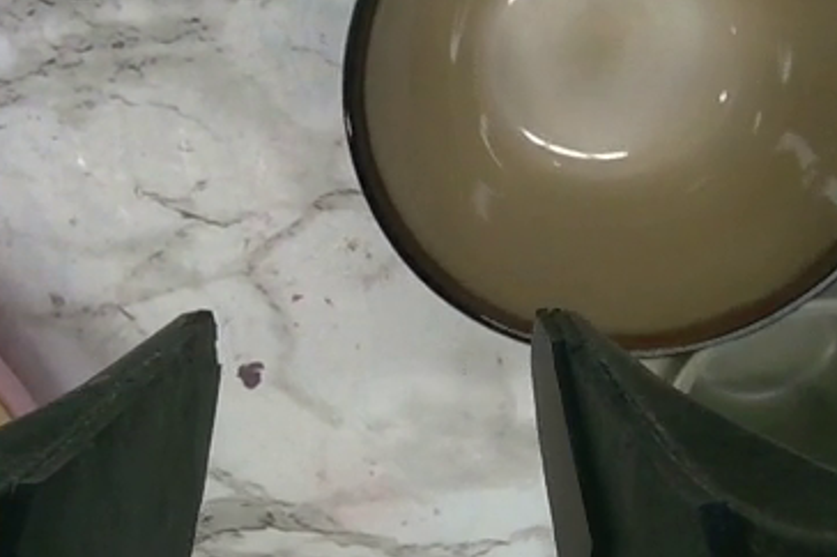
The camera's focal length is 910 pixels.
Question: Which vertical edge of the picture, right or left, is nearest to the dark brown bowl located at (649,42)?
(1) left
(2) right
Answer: 2

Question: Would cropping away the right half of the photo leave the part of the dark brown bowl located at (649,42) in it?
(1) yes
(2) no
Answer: 2

